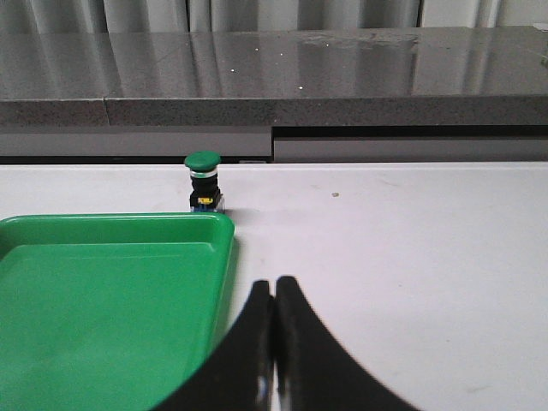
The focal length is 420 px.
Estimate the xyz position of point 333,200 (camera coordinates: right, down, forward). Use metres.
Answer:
(0.075, 0.006, 0.510)

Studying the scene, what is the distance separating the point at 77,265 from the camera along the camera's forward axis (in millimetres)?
413

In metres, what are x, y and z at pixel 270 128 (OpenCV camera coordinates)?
(-0.002, -0.093, 0.586)

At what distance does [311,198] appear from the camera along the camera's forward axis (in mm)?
517

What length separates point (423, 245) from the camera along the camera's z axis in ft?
1.411

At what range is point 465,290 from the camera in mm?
372

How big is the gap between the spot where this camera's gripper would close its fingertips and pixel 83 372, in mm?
253

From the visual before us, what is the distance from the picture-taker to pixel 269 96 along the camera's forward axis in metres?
0.565

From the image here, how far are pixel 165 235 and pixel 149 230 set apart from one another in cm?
1.7

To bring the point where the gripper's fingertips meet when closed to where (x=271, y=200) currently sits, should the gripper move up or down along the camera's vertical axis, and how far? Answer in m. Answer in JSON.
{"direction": "up", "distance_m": 0.026}

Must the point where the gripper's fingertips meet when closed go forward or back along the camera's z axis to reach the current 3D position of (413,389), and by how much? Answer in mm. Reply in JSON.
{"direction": "forward", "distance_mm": 173}

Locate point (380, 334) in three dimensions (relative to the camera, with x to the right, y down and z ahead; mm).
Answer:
(85, 108, 331)

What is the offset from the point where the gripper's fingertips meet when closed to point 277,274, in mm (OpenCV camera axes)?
(3, 42, 279)

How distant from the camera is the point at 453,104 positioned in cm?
54.7

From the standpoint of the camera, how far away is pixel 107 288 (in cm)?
38.3

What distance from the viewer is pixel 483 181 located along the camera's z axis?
1.780 feet

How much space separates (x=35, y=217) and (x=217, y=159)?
197 millimetres

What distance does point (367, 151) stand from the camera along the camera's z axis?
601 mm

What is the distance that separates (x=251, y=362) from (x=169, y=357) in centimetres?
26.8

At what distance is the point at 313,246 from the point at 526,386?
0.209m

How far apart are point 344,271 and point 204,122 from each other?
293 mm

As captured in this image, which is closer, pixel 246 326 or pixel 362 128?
pixel 246 326

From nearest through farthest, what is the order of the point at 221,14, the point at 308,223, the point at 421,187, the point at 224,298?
the point at 224,298, the point at 308,223, the point at 421,187, the point at 221,14

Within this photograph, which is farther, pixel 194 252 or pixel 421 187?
pixel 421 187

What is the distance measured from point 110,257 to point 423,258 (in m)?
0.308

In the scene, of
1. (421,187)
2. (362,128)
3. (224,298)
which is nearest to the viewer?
(224,298)

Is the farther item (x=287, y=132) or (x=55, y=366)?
(x=287, y=132)
